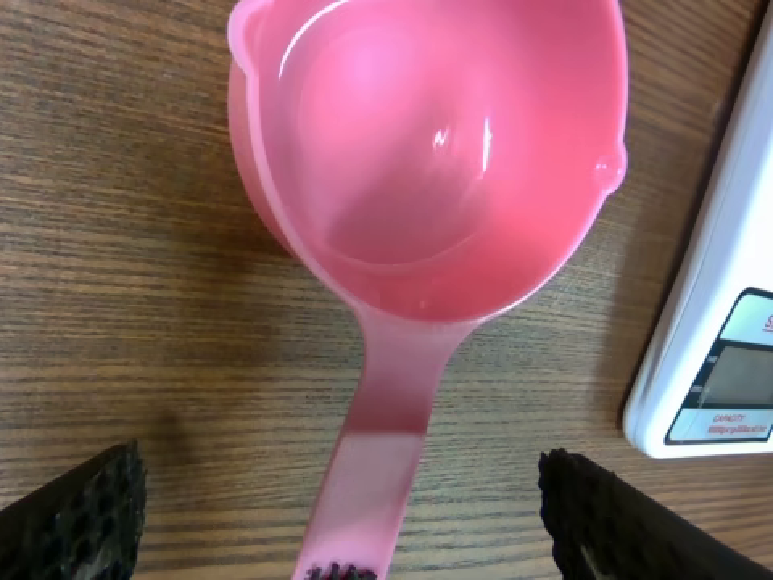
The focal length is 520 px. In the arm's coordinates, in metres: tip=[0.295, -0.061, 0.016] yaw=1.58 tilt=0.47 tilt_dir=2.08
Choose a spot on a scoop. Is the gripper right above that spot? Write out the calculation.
Scoop: at (427, 111)
Going straight down, the gripper lands at: (350, 476)
Gap right in the picture ≈ 0.028 m
Gap up in the picture ≈ 0.067 m
Picture right, in the arm's axes = (cos(yaw), sin(yaw)) = (cos(1.58), sin(1.58)) = (-0.009, 1.000)
Picture up, in the arm's axes = (-sin(yaw), cos(yaw)) = (-1.000, -0.009)
Move = gap right · picture right + gap up · picture up = 0.028 · (-0.009, 1.000) + 0.067 · (-1.000, -0.009) = (-0.067, 0.027) m
Target = tip + move = (0.295, -0.061) + (-0.067, 0.027) = (0.228, -0.034) m
Distance to move = √((-0.067)² + 0.027²) = 0.072 m
Lined up (within 0.02 m)? 0.072 ≥ 0.02, so no
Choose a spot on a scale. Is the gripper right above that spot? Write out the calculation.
Scale: at (752, 376)
Going straight down, the gripper lands at: (350, 476)
Gap right in the picture ≈ 0.154 m
Gap up in the picture ≈ -0.012 m (measured in the arm's xy plane; from this camera angle, the point appears above the landing spot)
Picture right, in the arm's axes = (cos(yaw), sin(yaw)) = (cos(1.58), sin(1.58)) = (-0.009, 1.000)
Picture up, in the arm's axes = (-sin(yaw), cos(yaw)) = (-1.000, -0.009)
Move = gap right · picture right + gap up · picture up = 0.154 · (-0.009, 1.000) + (-0.012) · (-1.000, -0.009) = (0.011, 0.154) m
Target = tip + move = (0.295, -0.061) + (0.011, 0.154) = (0.306, 0.093) m
Distance to move = √(0.011² + 0.154²) = 0.154 m
Lined up (within 0.02 m)? 0.154 ≥ 0.02, so no
